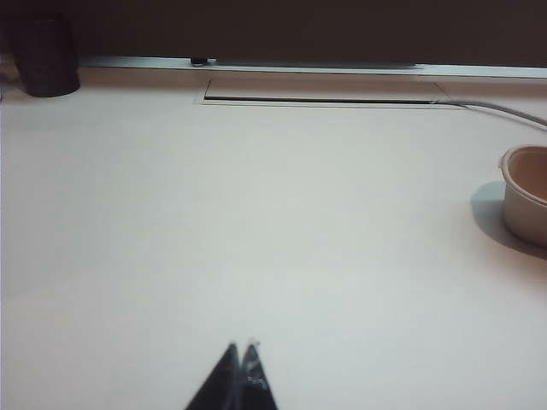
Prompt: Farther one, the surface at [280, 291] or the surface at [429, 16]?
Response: The surface at [429, 16].

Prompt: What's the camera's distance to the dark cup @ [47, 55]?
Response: ~53.6 centimeters.

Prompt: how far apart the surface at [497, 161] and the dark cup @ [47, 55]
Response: ~59.5 centimeters.

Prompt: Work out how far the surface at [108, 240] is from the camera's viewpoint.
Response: ~31.5 centimeters.

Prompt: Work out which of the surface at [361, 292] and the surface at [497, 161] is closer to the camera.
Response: The surface at [361, 292].

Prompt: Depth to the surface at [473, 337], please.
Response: ~24.9 centimeters.

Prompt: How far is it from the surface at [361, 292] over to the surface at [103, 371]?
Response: ~17.1 centimeters.

